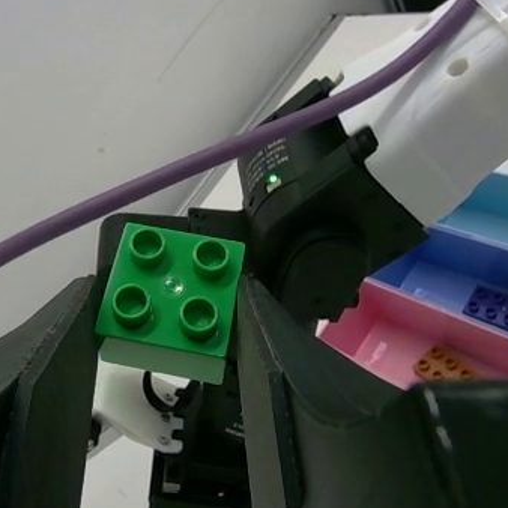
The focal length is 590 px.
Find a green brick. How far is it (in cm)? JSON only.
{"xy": [166, 314], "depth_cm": 13.8}
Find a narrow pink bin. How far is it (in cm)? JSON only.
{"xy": [393, 328], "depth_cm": 56.8}
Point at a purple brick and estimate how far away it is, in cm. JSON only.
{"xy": [504, 310], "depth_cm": 51.6}
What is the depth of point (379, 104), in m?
0.23
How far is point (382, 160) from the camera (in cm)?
22.3
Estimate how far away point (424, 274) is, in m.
0.58
